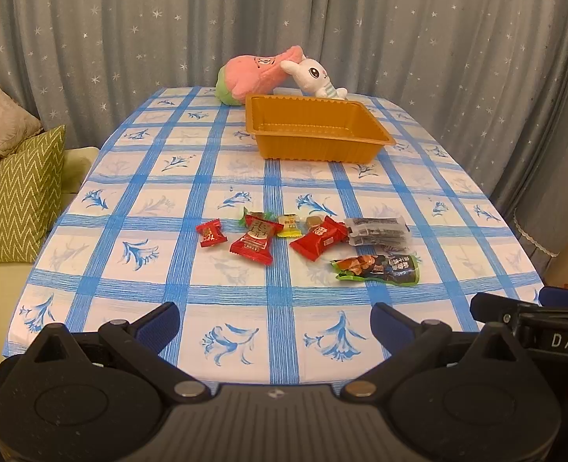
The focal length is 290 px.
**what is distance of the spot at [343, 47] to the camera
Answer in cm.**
~79.6 cm.

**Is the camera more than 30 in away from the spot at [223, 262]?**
No.

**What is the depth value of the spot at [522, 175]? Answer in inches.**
~43.9 in.

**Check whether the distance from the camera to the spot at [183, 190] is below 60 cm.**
Yes.

